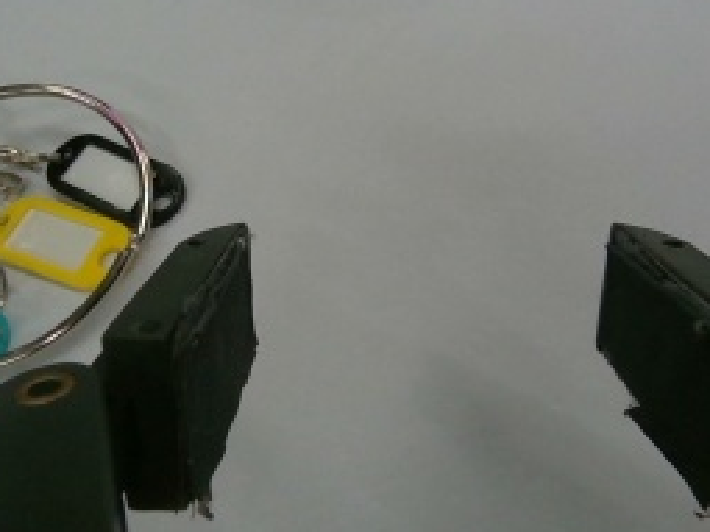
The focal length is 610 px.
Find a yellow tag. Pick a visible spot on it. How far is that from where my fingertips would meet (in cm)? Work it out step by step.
Where the fingertips would meet: at (422, 266), depth: about 11.2 cm
Yellow tag: at (48, 238), depth: about 17.5 cm
Forward = object depth - fingertip depth = 17.5 - 11.2 = 6.3 cm
Right of the fingertips: about -10.3 cm
Down from the fingertips: about -0.4 cm
Straight-line distance = sqrt(forward^2 + right^2 + down^2) = sqrt(6.3^2 + (-10.3)^2 + (-0.4)^2) = 12.1 cm
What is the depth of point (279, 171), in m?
0.182
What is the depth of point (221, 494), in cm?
13.5
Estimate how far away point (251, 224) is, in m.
0.173
